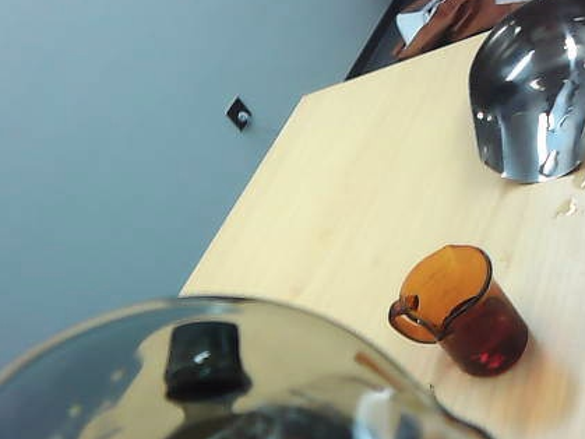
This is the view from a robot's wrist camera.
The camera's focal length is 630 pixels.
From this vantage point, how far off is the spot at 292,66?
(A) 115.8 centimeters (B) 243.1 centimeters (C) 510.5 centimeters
B
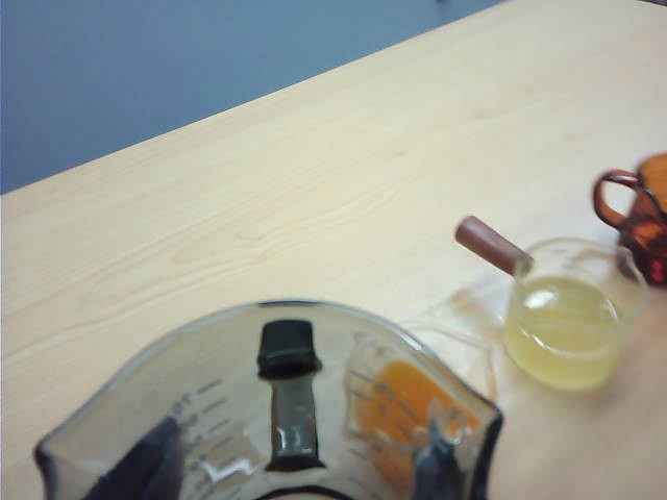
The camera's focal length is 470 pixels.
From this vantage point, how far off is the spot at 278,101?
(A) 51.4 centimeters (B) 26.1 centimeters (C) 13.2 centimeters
A
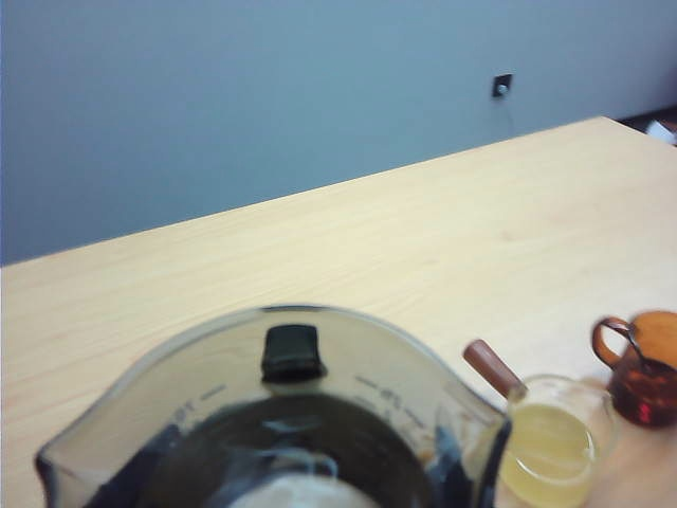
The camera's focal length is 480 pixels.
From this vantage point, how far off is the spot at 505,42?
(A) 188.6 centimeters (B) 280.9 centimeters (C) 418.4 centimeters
A
